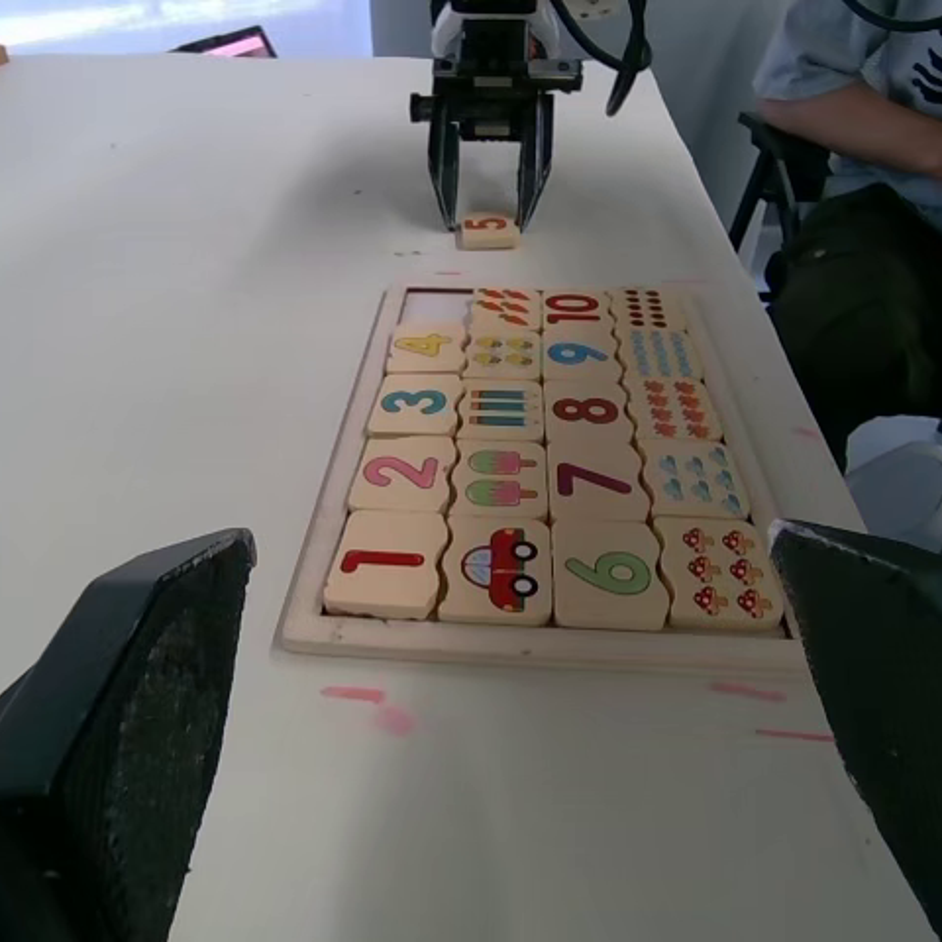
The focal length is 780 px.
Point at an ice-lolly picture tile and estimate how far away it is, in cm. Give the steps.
Pixel: (495, 564)
Edge pixels: (442, 567), (550, 572)
Apparent size = √((550 - 442)² + (572 - 567)²) = 108 px
True size ≈ 2.8 cm
Depth = focal length × true size / apparent size = 780 × 2.8 / 108 = 20.2 cm
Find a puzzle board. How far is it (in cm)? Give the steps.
Pixel: (544, 495)
Edge pixels: (329, 474), (764, 482)
Apparent size = √((764 - 329)² + (482 - 474)²) = 435 px
True size ≈ 13.1 cm
Depth = focal length × true size / apparent size = 780 × 13.1 / 435 = 23.5 cm
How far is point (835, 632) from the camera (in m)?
0.09
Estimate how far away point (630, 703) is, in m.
0.17
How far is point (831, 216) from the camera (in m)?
0.91
